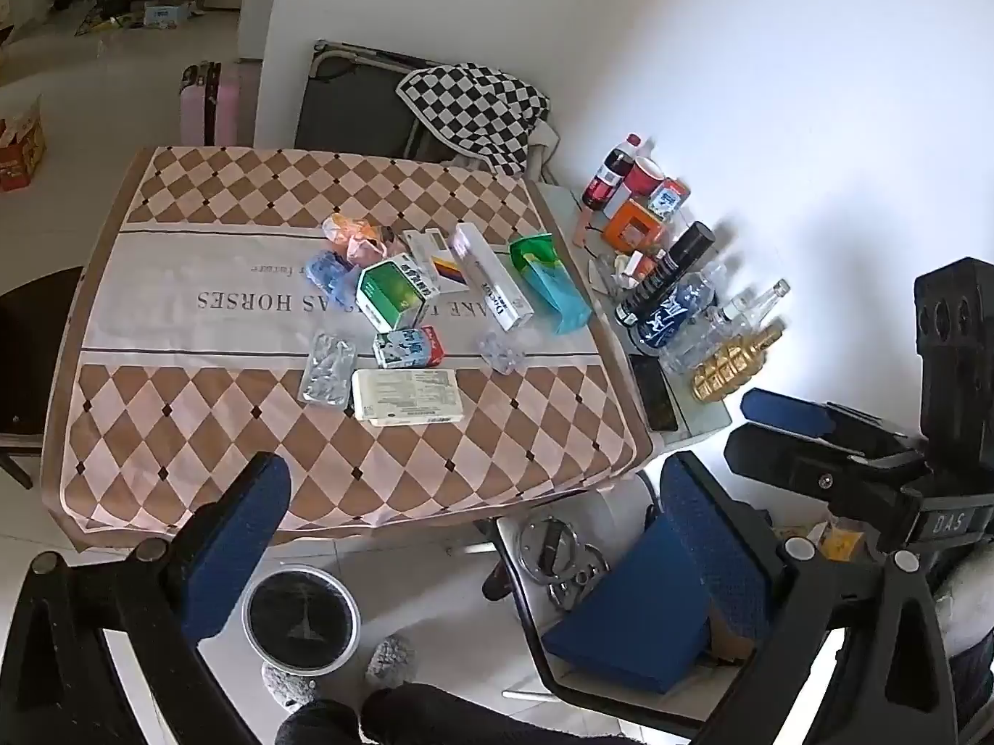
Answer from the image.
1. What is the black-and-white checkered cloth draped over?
A dark folding chair
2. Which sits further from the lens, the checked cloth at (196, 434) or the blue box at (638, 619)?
the blue box
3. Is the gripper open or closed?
The gripper is open.
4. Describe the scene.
A table with a brown and pink diamond-patterned cloth holds small boxes, a blister pack and crumpled plastic. Bottles and other items crowd a narrow surface beside it, against a white wall. A person's legs and slippers are visible at the bottom, near a round bin.
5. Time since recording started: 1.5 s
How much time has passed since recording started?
1.5 seconds have passed since recording started.
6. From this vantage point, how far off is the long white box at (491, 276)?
0.709 metres
